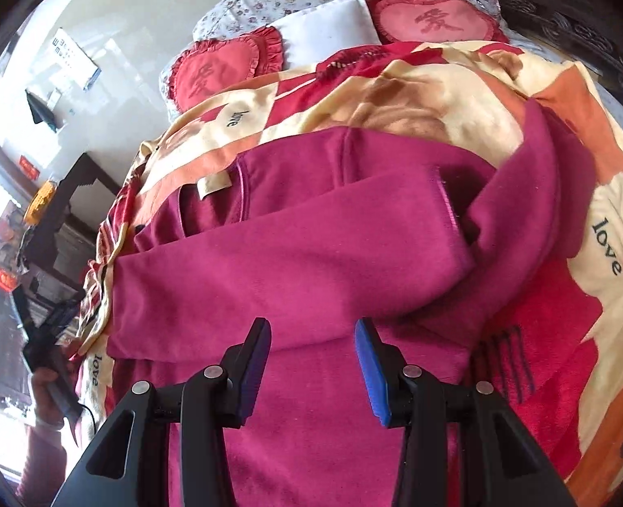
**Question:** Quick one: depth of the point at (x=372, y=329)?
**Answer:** approx. 10.2 centimetres

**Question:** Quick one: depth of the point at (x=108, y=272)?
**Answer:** approx. 26.6 centimetres

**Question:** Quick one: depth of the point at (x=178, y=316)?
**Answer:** approx. 20.5 centimetres

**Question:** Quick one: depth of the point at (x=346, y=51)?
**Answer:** approx. 33.6 centimetres

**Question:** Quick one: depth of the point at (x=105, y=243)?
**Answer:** approx. 33.8 centimetres

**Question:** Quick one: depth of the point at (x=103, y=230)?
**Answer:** approx. 35.4 centimetres

